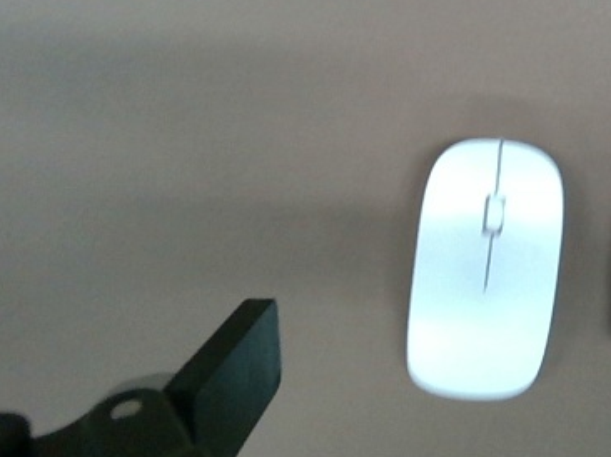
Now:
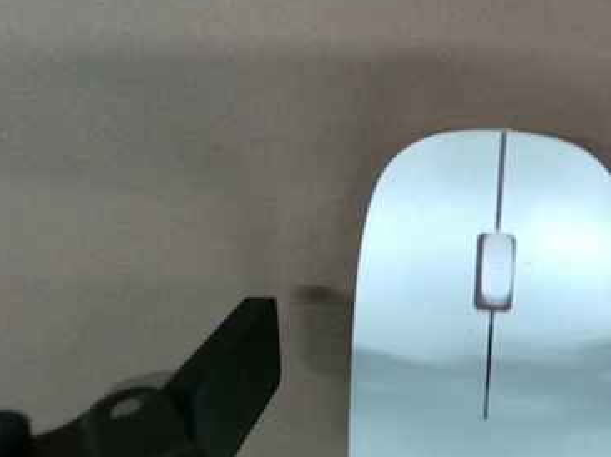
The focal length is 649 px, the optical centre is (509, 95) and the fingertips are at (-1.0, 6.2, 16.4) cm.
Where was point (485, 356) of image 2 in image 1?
[486, 258]
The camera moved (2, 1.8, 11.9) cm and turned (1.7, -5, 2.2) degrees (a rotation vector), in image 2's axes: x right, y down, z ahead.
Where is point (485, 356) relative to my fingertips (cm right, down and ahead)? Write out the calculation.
Match in image 1: (486, 258)
Lens distortion: small
Without the rotation = (486, 258) rotated by (-1.7, 5, -2.2) degrees = (549, 279)
Shift in y = 279 - 356 = -77 px
Pixels from centre = 279 - 95 = 184 px
Depth = (focal length * move down - pixels from centre * move ahead) / shift = (649 * 1.8 - 184 * 11.9) / (-77) = (1168.2 - 2189.6) / (-77) = -1021.4 / (-77) = 13.3 cm
Right of the camera = (x - centre x) * depth / focal length = (485 - 509) * 13.3 / 649 = -0.5 cm
Down from the camera = (y - centre y) * depth / focal length = (356 - 95) * 13.3 / 649 = 5.3 cm
From the fingertips = (right, down, depth) - fingertips = (-0.5, 5.3, 13.3) - (-1.0, 6.2, 16.4) = (0.5, -0.9, -3.1) cm
Would the fingertips close on that exact spot? maybe
